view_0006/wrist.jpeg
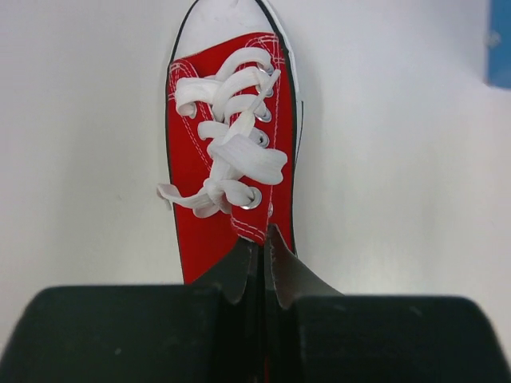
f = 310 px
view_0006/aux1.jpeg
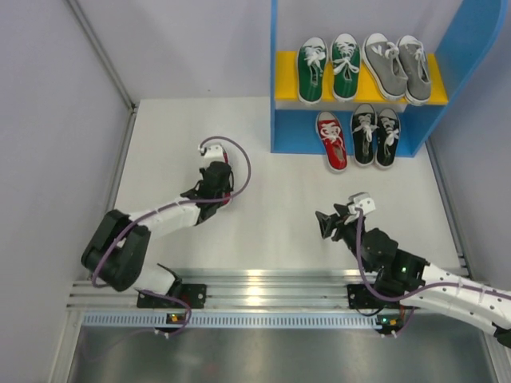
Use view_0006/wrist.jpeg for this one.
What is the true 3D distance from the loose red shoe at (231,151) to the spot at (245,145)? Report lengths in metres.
0.006 m
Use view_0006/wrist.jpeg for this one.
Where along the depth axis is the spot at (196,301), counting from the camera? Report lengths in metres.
0.034 m
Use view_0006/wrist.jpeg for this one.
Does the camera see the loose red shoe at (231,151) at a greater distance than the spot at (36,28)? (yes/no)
no
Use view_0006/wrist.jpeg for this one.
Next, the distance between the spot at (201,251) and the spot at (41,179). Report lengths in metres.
0.151 m
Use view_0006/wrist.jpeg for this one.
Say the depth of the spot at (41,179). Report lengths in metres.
0.217 m
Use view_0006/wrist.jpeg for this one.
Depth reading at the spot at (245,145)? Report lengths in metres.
0.125 m
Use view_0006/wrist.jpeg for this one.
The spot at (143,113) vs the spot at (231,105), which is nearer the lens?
the spot at (231,105)
